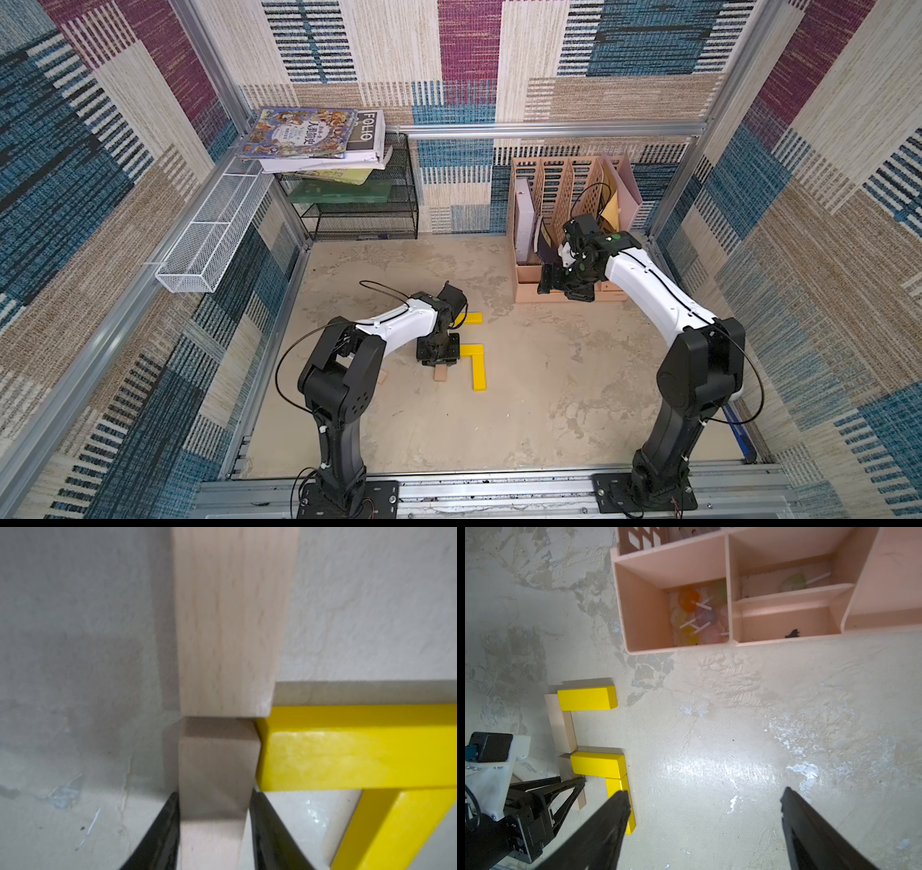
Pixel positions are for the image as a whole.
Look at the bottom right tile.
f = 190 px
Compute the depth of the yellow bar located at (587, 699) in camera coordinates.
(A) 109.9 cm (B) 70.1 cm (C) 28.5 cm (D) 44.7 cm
(C) 28.5 cm
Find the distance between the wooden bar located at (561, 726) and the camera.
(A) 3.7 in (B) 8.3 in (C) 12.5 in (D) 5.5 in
(C) 12.5 in
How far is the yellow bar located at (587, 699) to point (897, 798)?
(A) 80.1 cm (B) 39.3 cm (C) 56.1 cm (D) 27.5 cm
(B) 39.3 cm
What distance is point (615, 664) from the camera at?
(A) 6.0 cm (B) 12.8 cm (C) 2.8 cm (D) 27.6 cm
(D) 27.6 cm
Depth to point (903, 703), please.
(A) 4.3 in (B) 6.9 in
(B) 6.9 in
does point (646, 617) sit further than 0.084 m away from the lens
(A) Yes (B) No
(A) Yes
